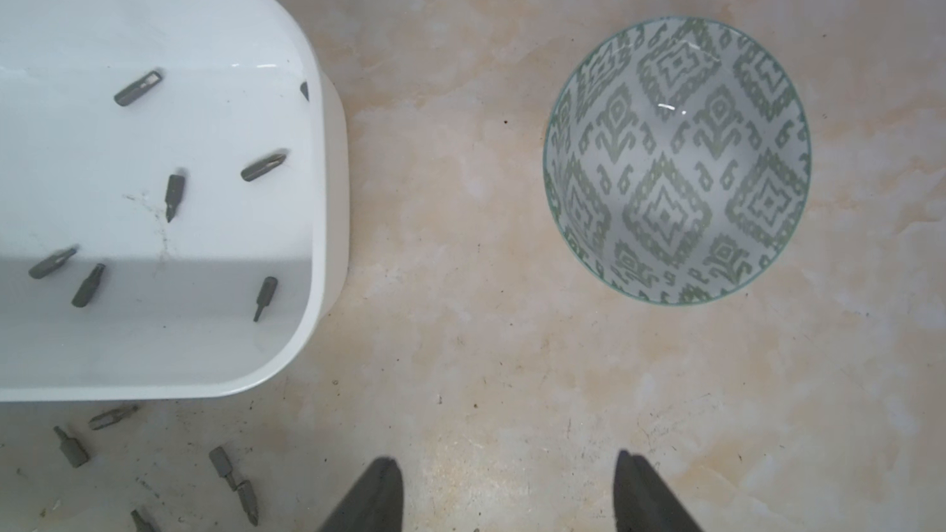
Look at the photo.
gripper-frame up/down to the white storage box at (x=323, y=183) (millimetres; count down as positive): -18
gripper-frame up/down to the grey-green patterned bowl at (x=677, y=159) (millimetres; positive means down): -7
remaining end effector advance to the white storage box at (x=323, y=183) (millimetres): 102
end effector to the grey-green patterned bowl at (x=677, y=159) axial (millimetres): 158
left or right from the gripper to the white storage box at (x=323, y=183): left
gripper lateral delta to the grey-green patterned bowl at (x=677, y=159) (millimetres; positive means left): -89
